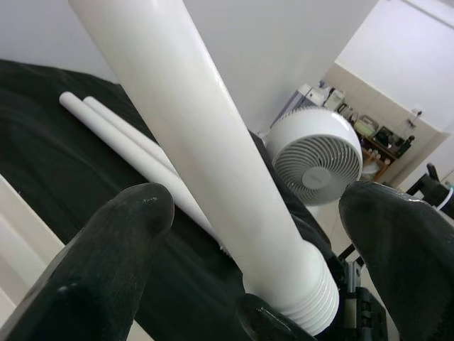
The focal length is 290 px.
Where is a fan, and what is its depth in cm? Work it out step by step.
Location: (313, 145)
Opposite edges: (285, 182), (346, 120)
Span in the image = √((346 − 285)² + (182 − 120)²) = 87 px
True span ≈ 22.7 cm
Depth = focal length × true span / span in the image = 290 × 22.7 / 87 = 75.7 cm
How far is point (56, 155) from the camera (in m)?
0.388
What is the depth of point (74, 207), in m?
0.331
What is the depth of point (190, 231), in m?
0.398
